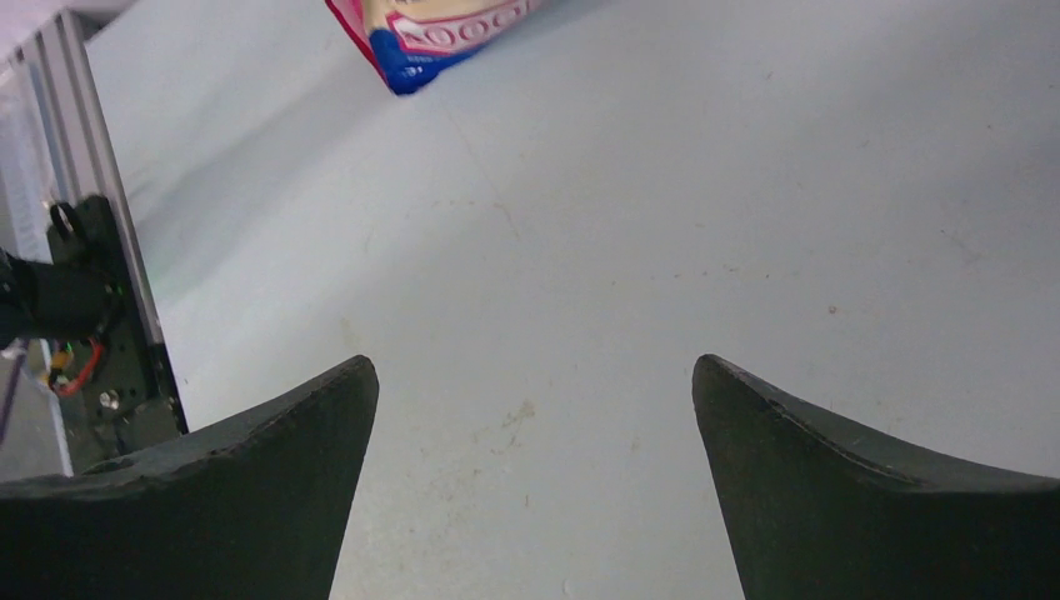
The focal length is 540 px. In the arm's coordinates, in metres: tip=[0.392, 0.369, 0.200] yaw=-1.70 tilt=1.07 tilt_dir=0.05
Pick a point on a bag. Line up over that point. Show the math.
Bag: at (414, 36)
Where the gripper would land: (631, 376)
Offset right in the picture ≈ -0.117 m
Offset up in the picture ≈ 0.210 m
Picture right, in the arm's axes = (cos(yaw), sin(yaw)) = (cos(-1.70), sin(-1.70)) = (-0.129, -0.992)
Picture up, in the arm's axes = (-sin(yaw), cos(yaw)) = (0.992, -0.129)
Move = offset right * picture right + offset up * picture up = -0.117 * (-0.129, -0.992) + 0.210 * (0.992, -0.129) = (0.223, 0.089) m
Target = tip + move = (0.392, 0.369) + (0.223, 0.089) = (0.615, 0.458) m
Distance to move = sqrt(0.223^2 + 0.089^2) = 0.240 m
Lined up to begin with (within 0.02 m)? 0.240 >= 0.02, so no
